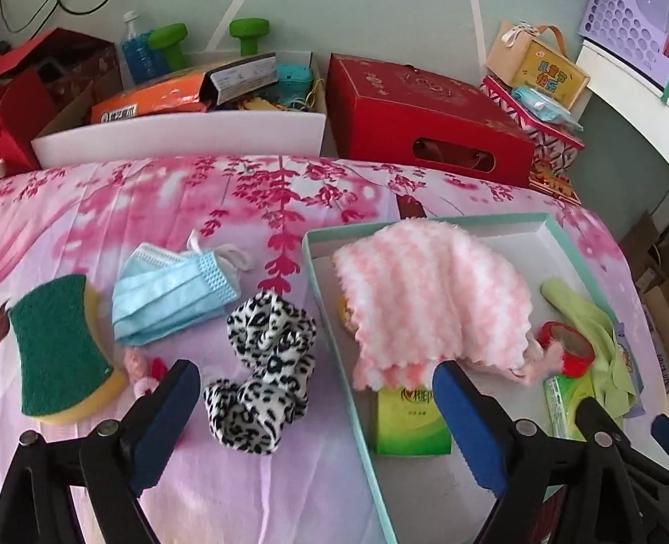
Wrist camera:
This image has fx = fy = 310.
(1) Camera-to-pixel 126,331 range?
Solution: Approx. 16.1cm
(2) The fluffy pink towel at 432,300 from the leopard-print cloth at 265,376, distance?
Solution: Approx. 10.3cm
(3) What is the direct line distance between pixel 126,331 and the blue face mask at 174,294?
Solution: Approx. 4.3cm
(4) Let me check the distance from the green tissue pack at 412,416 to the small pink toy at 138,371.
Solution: Approx. 15.5cm
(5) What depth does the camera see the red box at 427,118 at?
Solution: Approx. 37.5cm
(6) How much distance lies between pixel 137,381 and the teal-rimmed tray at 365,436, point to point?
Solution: Approx. 13.1cm
